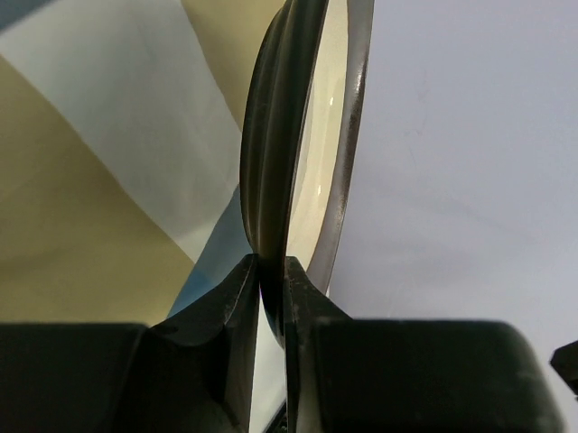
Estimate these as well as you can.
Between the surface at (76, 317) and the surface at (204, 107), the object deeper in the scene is the surface at (204, 107).
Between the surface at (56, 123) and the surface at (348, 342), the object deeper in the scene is the surface at (56, 123).
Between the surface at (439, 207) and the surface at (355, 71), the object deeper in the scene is the surface at (439, 207).
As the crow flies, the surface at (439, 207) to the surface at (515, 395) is 644 mm.
